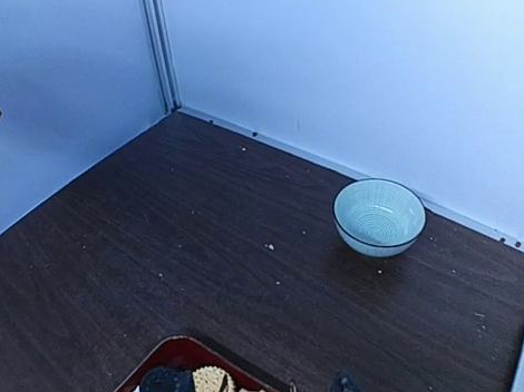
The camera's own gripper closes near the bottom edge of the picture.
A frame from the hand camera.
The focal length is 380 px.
Q: Please estimate the fingertips' distance from the red tray @ <180, 351>. Use metres.
A: 0.303 metres.
Q: Relative to where the hand is now, is the pale blue-green ribbed bowl @ <378, 216> left or right?
A: Right.
Q: Find the distance between the pale blue-green ribbed bowl @ <378, 216> and the camera. Use metres.
A: 0.462 metres.
